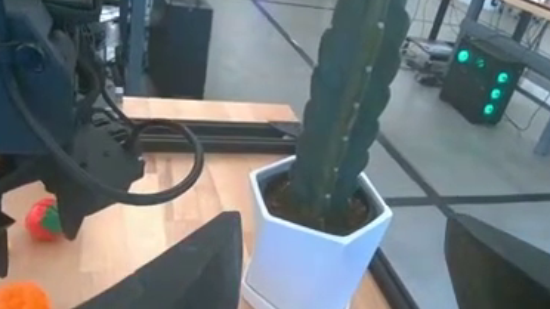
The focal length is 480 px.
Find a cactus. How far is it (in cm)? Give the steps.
Pixel: (361, 39)
Endpoints: (313, 77), (388, 97)
Size in the image = sqrt((388 - 313)^2 + (97 - 77)^2) = 78 px
Actual size: about 6.5 cm
Depth = focal length * actual size / size in the image = 480 * 6.5 / 78 = 40.0 cm
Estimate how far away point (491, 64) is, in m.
3.363
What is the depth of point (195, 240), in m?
0.088
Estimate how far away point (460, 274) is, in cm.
9.7
